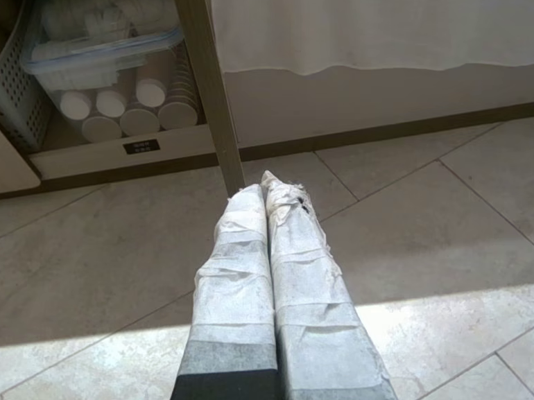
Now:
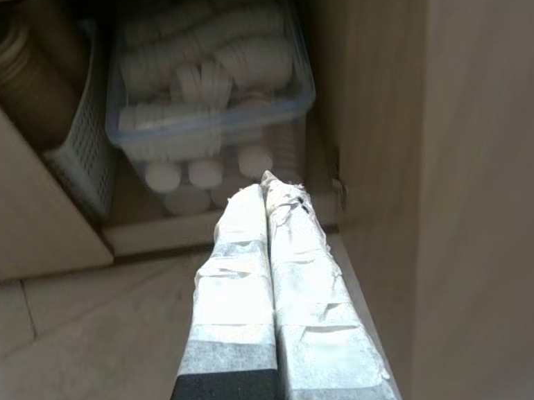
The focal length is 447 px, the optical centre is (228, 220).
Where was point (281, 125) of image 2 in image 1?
[162, 54]
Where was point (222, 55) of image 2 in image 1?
[122, 4]
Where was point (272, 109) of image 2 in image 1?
[149, 40]
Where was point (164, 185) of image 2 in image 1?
[77, 113]
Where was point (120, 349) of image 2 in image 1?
[42, 256]
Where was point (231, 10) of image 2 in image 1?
out of view
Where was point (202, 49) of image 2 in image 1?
out of view
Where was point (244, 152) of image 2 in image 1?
[139, 84]
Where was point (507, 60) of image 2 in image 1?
out of view
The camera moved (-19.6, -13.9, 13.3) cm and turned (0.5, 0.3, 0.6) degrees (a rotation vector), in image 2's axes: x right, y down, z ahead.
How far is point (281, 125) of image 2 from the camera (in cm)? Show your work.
In image 1: (162, 54)
Lens distortion: small
Corrected for the turn = (162, 54) rotated by (-0.5, -0.3, -0.6) degrees = (158, 59)
Parallax in x = 158 − 281 = -123 px
Pixels from centre = 158 − 228 = -70 px
Depth = (focal length × move right − pixels from centre × move ahead) / parallax = (447 × (-19.6) − (-70) × 13.3) / (-123) = (-8761.2 − (-931)) / (-123) = -7830.2 / (-123) = 63.7 cm
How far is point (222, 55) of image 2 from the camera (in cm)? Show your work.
In image 1: (122, 4)
Lens distortion: small
Corrected for the turn = (122, 4) rotated by (-0.5, -0.3, -0.6) degrees = (118, 10)
Parallax in x = 118 − 222 = -104 px
Pixels from centre = 118 − 228 = -110 px
Depth = (focal length × move right − pixels from centre × move ahead) / parallax = (447 × (-19.6) − (-110) × 13.3) / (-104) = (-8761.2 − (-1463)) / (-104) = -7298.2 / (-104) = 70.2 cm
